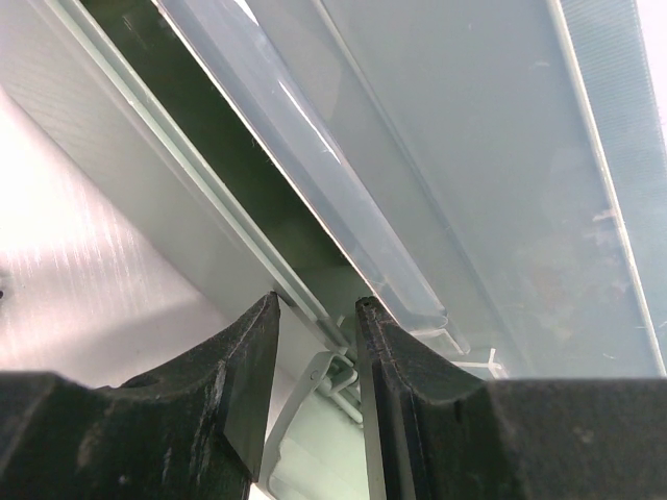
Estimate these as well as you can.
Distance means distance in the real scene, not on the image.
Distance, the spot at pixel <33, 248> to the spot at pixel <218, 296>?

about 8.3 cm

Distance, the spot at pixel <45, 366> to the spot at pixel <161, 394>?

about 14.3 cm

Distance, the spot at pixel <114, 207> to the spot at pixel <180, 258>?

about 3.9 cm

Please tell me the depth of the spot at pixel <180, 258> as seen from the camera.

about 20.5 cm

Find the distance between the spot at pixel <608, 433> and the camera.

about 3.1 cm

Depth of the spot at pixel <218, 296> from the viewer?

about 21.6 cm

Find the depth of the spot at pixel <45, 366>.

about 17.0 cm

